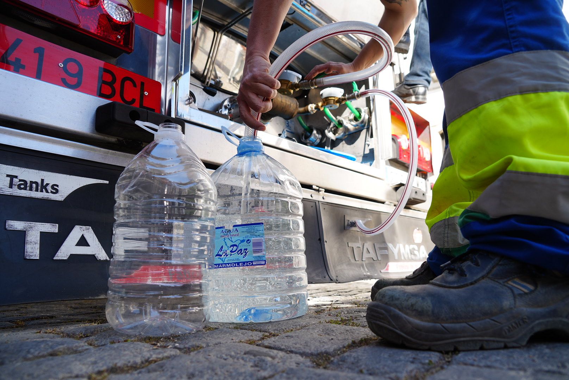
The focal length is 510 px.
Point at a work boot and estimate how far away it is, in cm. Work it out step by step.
Position in the image: (407, 280)
Edges: (371, 289), (433, 272)
Span in the image = √((433 − 371)² + (289 − 272)²) = 64 px
Physical span ≈ 10.4 cm
Depth = focal length × physical span / span in the image = 510 × 10.4 / 64 = 82.9 cm
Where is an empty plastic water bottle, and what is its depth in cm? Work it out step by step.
Position in the image: (161, 239)
Edges: (154, 335), (171, 123)
Span in the image = √((171 − 154)² + (335 − 123)²) = 213 px
Physical span ≈ 33.8 cm
Depth = focal length × physical span / span in the image = 510 × 33.8 / 213 = 80.9 cm
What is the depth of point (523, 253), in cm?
58.1
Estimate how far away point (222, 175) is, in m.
0.903
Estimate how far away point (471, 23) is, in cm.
68.3
